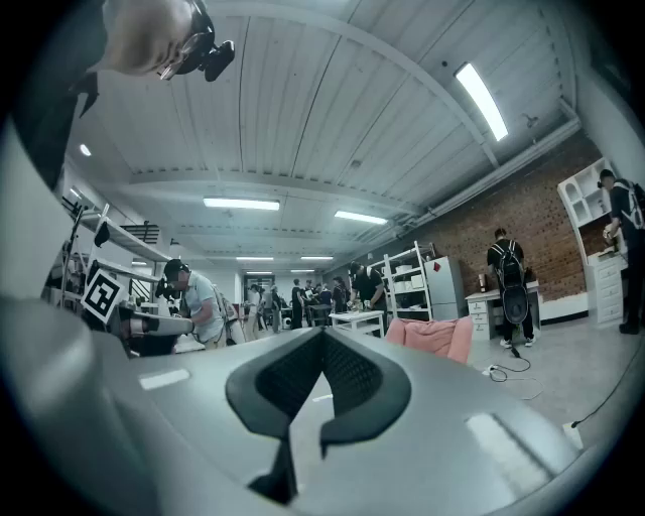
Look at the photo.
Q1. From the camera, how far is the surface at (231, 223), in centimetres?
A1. roughly 311.7 centimetres

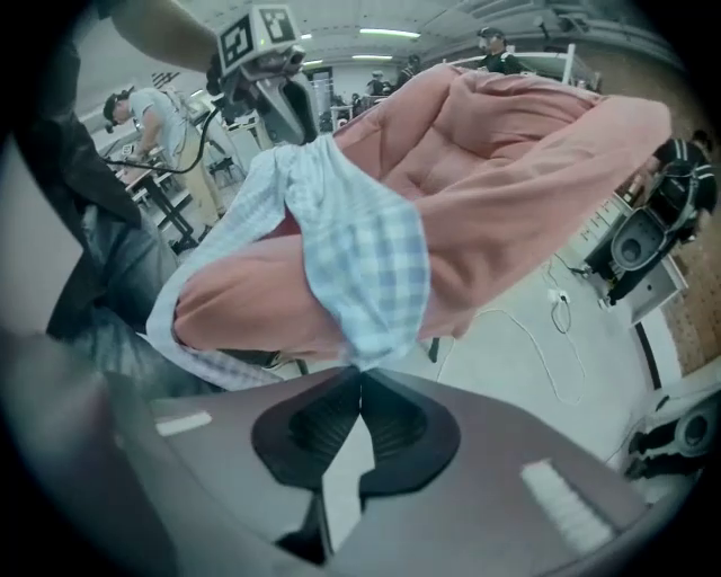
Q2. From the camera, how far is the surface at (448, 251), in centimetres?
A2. roughly 11.7 centimetres

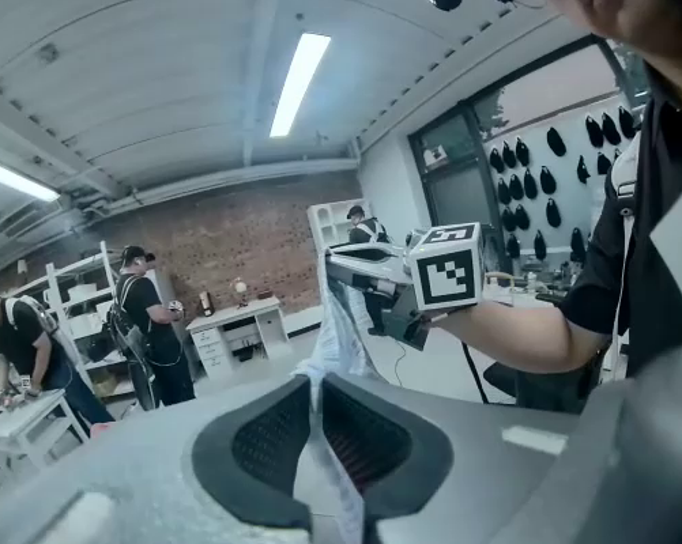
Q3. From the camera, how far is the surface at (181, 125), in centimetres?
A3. roughly 142.4 centimetres

